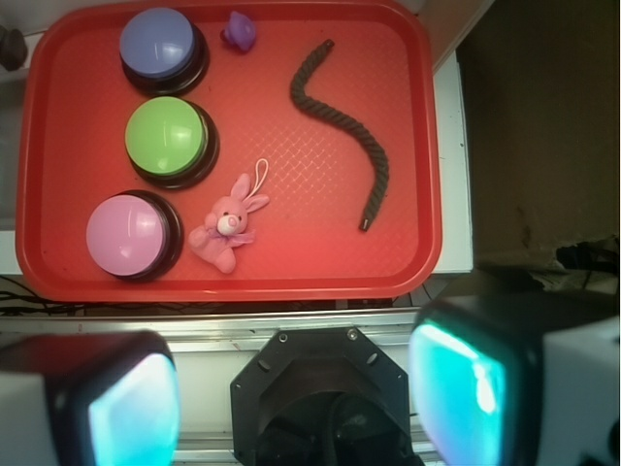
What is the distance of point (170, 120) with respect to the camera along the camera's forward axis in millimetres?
277

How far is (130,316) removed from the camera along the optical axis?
30.3 cm

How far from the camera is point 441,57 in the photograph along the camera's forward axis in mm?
294

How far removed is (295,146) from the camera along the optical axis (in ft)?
1.021

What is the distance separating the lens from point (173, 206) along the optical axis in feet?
0.998

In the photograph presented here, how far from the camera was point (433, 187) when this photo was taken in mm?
303

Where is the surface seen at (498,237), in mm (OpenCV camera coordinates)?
(197, 0, 301)

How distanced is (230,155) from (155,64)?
0.349ft

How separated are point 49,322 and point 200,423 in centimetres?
17.9

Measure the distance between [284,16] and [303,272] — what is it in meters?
0.261

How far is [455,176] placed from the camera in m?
0.317

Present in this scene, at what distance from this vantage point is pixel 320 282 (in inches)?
11.84

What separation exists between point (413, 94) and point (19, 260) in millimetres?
423

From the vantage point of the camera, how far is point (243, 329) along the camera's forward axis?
29.1cm

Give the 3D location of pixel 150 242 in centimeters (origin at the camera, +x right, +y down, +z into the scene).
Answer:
(-12.5, 0.4, 27.6)

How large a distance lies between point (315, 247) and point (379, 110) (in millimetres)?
151

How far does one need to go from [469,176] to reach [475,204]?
0.097 ft

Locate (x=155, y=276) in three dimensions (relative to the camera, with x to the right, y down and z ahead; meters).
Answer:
(-0.131, 0.036, 0.298)
